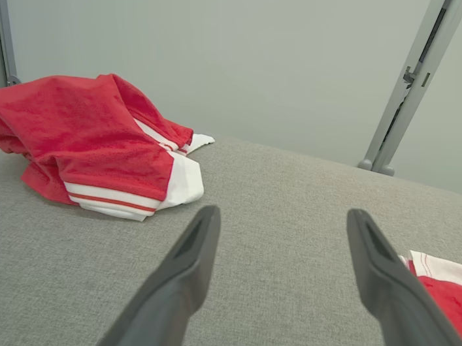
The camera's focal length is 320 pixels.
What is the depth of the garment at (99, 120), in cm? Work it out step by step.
Physical span ≈ 12.2 cm
Opposite edges: (78, 204), (111, 74)
Apparent span = √((111 - 78)² + (204 - 74)²) = 134 px
Distance from the camera = focal length · physical span / apparent span = 320 · 12.2 / 134 = 29.1 cm
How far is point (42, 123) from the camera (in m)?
0.277
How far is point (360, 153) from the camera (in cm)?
90.0
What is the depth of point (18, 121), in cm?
26.9
